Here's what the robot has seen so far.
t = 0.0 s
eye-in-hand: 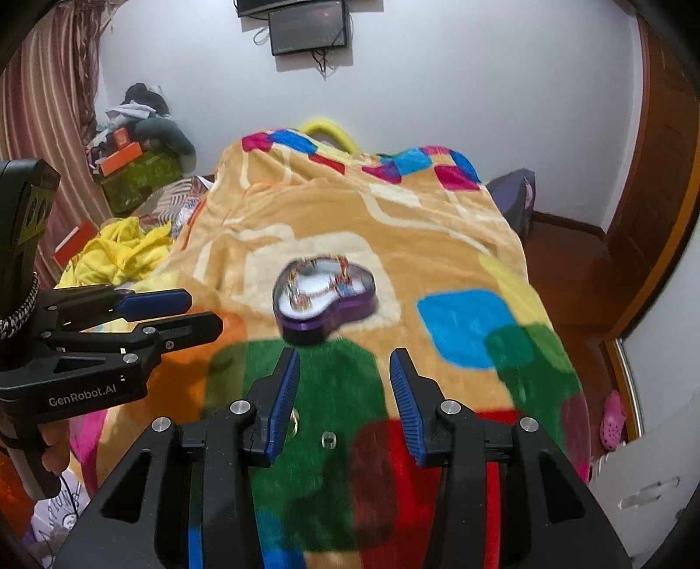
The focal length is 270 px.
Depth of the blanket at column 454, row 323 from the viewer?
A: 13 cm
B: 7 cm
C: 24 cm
C
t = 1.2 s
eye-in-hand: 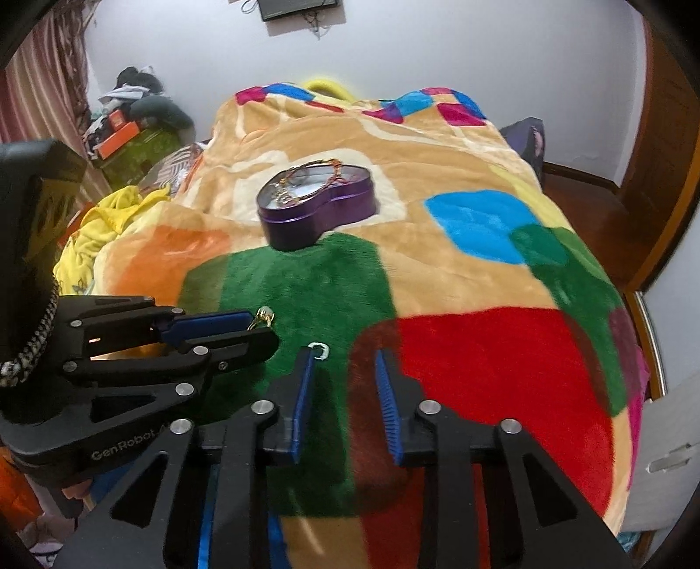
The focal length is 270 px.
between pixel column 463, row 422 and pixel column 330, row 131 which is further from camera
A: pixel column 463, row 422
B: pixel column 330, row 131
B
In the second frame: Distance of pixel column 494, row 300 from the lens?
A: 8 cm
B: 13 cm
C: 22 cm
B
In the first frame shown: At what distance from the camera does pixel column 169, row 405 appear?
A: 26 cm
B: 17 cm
B
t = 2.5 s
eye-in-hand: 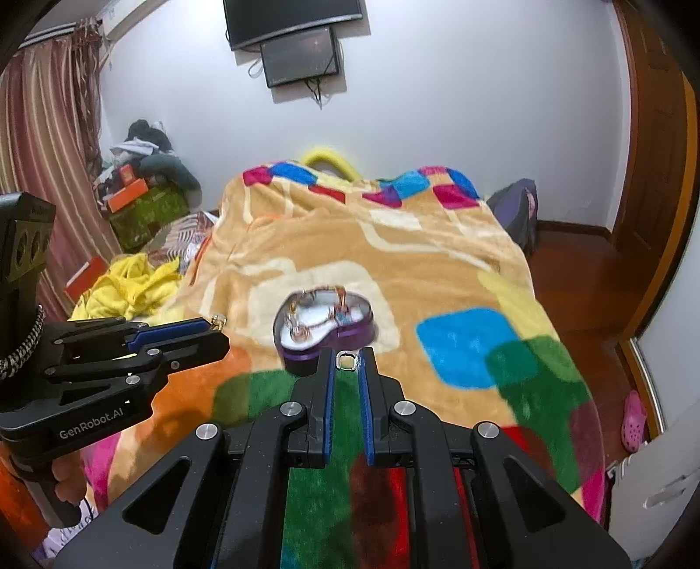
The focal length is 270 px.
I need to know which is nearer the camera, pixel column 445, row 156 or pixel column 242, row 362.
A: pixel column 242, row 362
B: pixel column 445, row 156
A
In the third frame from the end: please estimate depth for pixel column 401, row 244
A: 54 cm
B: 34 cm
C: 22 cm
B
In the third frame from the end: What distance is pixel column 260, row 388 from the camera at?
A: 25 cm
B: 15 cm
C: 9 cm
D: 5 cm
C
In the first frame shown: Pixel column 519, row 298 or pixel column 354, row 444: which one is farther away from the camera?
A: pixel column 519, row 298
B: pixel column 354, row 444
A
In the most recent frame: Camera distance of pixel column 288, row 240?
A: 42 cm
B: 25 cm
A
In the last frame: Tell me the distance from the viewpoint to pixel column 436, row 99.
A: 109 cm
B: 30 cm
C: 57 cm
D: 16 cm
A
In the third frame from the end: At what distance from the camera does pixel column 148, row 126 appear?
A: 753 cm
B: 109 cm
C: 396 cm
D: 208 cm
B
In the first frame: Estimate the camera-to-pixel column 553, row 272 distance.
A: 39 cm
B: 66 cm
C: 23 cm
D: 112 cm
D
